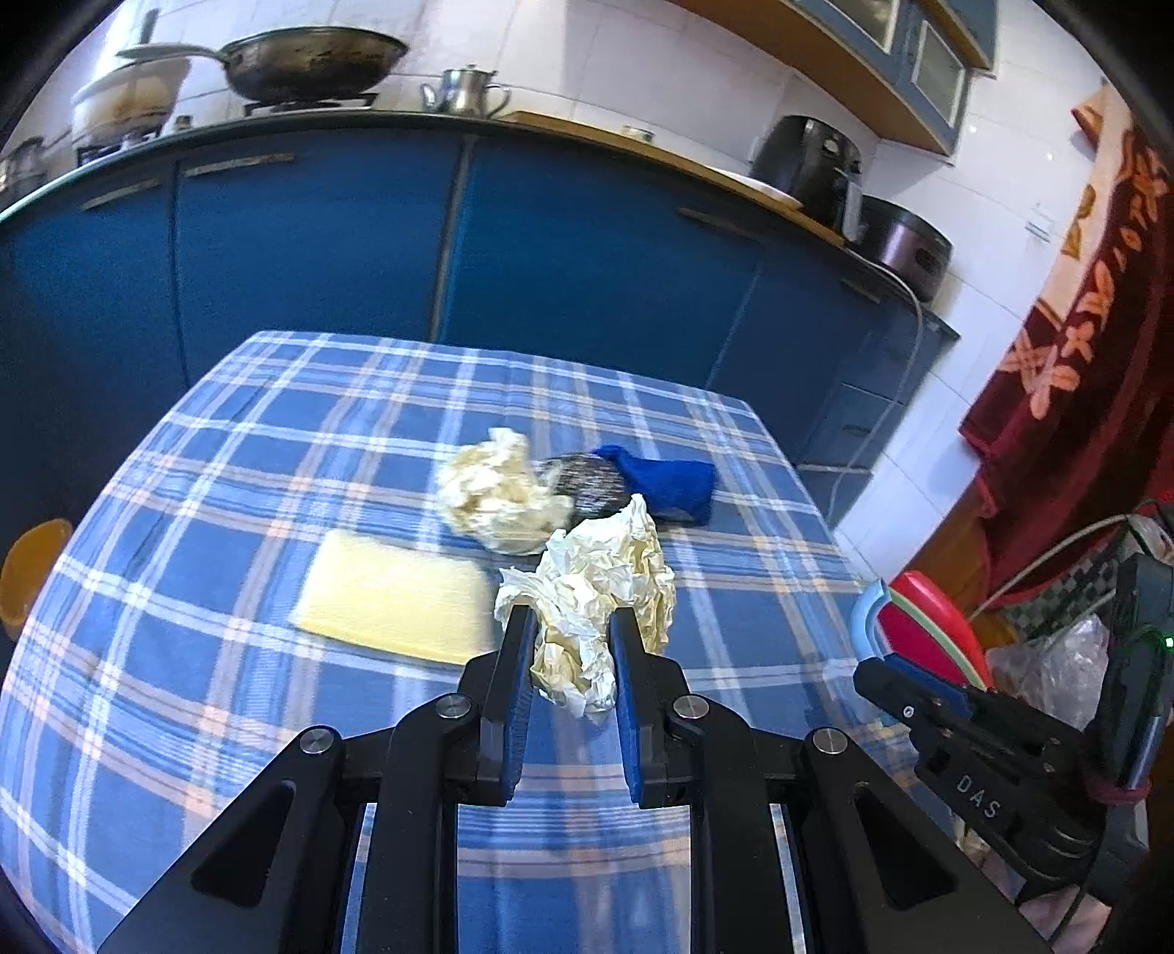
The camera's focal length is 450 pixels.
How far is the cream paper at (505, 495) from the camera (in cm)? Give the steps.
Physical size: about 5.0 cm
Endpoints: (456, 532), (534, 474)
Apparent size = sqrt((534 - 456)^2 + (532 - 474)^2) = 97 px
Depth = focal length * physical size / apparent size = 450 * 5.0 / 97 = 23.2 cm
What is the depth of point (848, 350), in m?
0.815
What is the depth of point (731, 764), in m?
0.062
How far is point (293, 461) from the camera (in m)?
0.251
